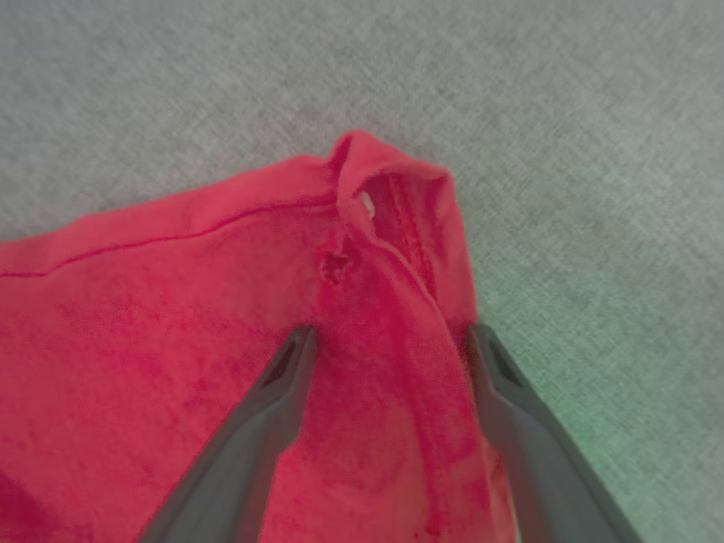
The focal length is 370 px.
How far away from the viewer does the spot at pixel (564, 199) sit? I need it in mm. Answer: That's 89 mm.
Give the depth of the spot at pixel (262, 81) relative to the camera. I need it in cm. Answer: It's about 9.0 cm away.
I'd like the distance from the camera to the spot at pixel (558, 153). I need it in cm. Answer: About 8.8 cm.
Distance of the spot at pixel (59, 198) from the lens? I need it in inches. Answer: The spot at pixel (59, 198) sits about 3.8 in away.
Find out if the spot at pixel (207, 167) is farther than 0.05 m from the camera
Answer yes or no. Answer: Yes.
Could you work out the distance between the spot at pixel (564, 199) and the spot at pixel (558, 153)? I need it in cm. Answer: I'd say 1.1 cm.
